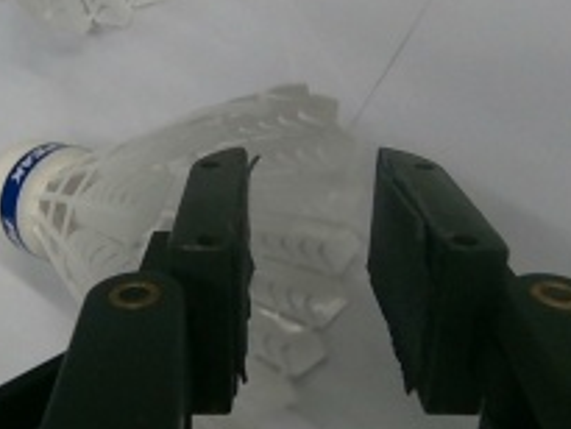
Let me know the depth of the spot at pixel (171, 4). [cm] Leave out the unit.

16

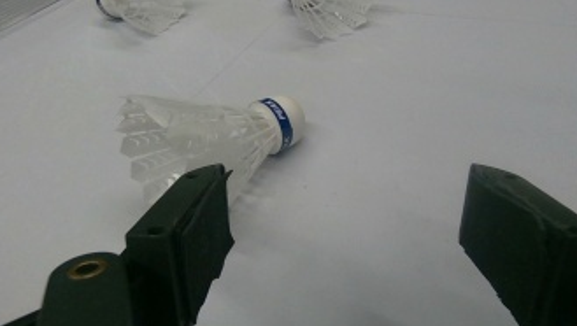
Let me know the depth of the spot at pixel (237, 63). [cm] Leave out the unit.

26

